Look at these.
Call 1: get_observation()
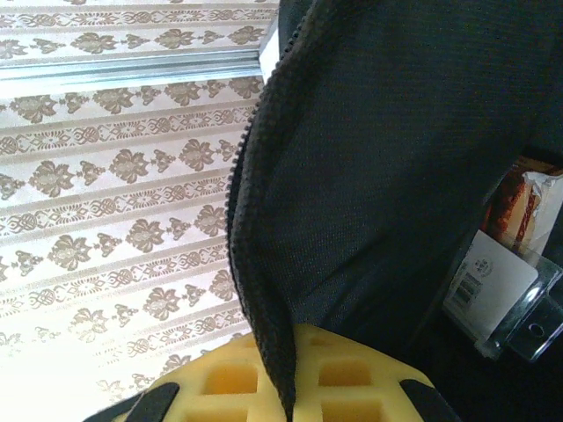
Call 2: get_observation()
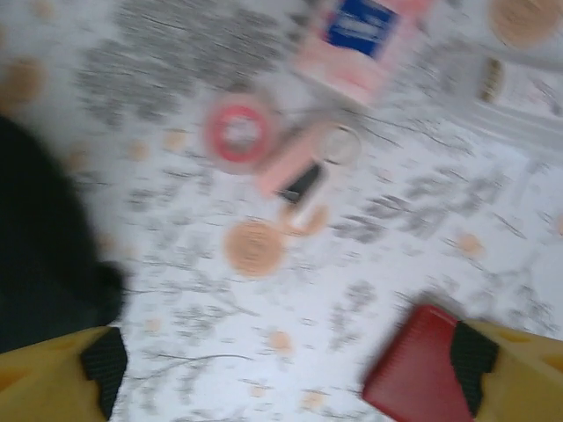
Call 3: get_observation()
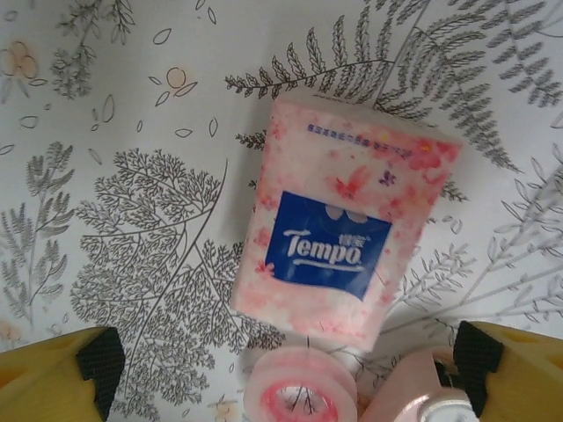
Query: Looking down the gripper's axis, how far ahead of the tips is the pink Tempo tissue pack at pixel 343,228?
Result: 1.9 cm
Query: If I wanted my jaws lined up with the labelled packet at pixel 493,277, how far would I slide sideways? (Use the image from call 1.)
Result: 14.8 cm to the right
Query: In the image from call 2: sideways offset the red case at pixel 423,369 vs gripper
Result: 8.6 cm to the right
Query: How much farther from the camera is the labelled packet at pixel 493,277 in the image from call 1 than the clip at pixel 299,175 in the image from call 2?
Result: 4.2 cm
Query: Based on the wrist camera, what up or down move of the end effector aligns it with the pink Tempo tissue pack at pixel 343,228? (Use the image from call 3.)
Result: 2.5 cm up
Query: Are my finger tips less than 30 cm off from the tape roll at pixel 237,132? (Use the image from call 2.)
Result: yes
